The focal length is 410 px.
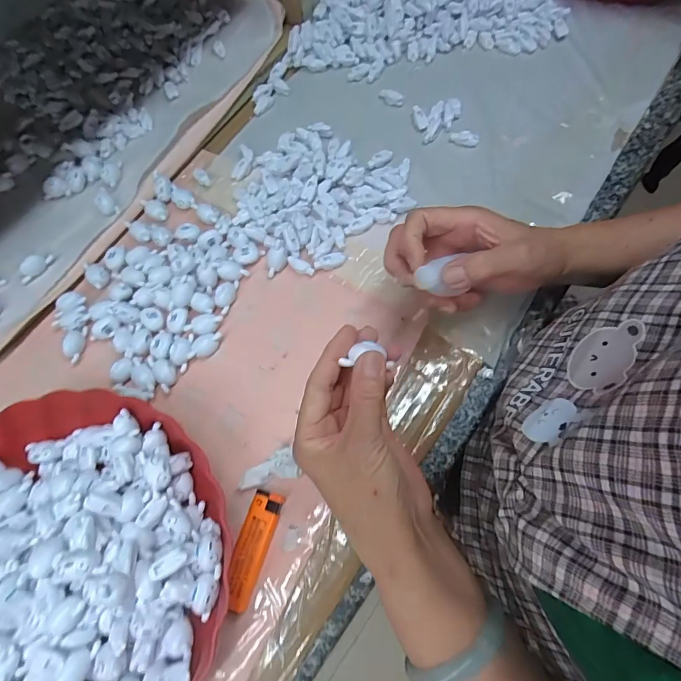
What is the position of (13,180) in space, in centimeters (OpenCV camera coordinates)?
(-34.4, -16.9, 43.4)

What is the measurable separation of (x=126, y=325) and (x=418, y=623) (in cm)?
32.6

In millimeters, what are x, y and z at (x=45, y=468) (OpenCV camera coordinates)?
(-235, 102, 328)

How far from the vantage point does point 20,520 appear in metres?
0.30

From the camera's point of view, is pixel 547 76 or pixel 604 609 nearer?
pixel 604 609

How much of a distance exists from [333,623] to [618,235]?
364 millimetres

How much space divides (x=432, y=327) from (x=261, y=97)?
13.12 inches

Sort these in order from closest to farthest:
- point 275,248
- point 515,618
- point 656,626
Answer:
1. point 656,626
2. point 515,618
3. point 275,248

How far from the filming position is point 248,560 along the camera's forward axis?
29.7 centimetres

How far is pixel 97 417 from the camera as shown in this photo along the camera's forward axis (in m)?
0.34

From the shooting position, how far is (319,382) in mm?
259

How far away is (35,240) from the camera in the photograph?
40.6cm

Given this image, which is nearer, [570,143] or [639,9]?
[570,143]

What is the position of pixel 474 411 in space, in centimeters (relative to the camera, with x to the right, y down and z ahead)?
(11.1, 5.9, 34.3)

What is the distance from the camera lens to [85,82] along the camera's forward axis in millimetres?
455

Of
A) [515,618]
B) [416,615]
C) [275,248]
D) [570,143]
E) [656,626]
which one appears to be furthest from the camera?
[570,143]

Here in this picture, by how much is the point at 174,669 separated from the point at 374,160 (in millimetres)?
449

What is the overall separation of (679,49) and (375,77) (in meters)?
0.36

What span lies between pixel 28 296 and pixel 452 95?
480 mm

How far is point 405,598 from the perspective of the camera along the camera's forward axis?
0.22 m

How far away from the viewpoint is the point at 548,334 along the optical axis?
0.986ft

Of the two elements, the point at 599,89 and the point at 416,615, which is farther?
the point at 599,89

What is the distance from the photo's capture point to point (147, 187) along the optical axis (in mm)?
430
